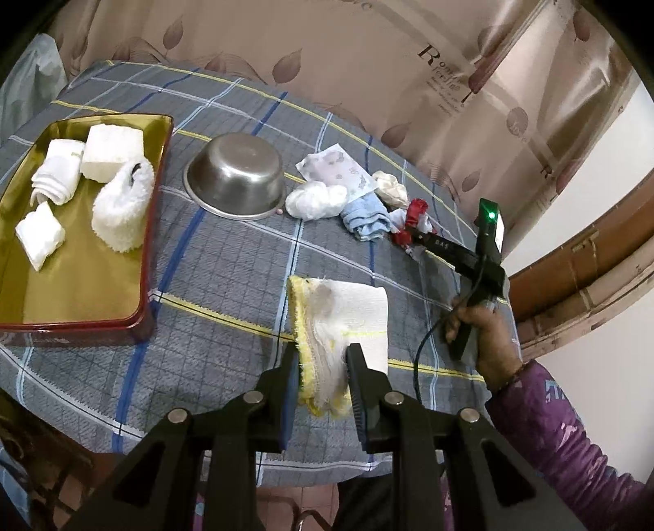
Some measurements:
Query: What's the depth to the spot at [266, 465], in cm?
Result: 14.8 centimeters
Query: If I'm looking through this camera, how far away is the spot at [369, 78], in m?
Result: 0.381 meters
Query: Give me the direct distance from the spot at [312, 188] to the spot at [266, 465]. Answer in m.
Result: 0.273 meters
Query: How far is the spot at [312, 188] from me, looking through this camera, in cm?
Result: 26.9 centimeters
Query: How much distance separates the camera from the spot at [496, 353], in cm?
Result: 24.7 centimeters
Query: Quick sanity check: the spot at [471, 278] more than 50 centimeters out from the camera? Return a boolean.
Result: false
